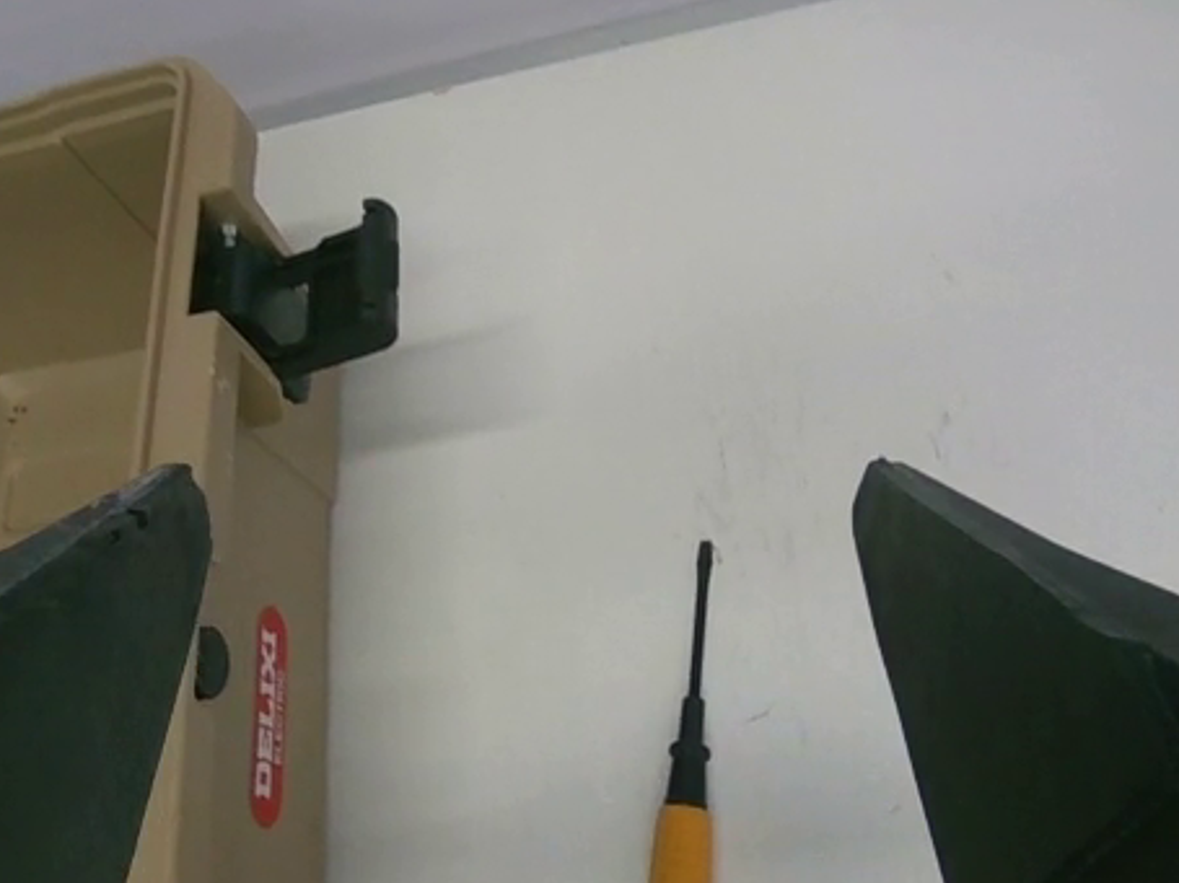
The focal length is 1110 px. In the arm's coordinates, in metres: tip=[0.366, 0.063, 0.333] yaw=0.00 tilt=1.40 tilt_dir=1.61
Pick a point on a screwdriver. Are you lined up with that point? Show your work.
Screwdriver: at (682, 824)
Spot straight below the gripper: (751, 797)
Error right in the image ≈ -0.024 m
Error up in the image ≈ -0.011 m
Image right, in the arm's axes = (cos(yaw), sin(yaw)) = (cos(0.00), sin(0.00)) = (1.000, 0.000)
Image up, in the arm's axes = (-sin(yaw), cos(yaw)) = (0.000, 1.000)
Move = error right × image right + error up × image up = -0.024 × (1.000, 0.000) + (-0.011) × (0.000, 1.000) = (-0.024, -0.011) m
New position = tip + move = (0.366, 0.063) + (-0.024, -0.011) = (0.342, 0.052) m
Length of the move = √((-0.024)² + (-0.011)²) = 0.026 m
Lined up (within 0.02 m)? 0.026 ≥ 0.02, so no
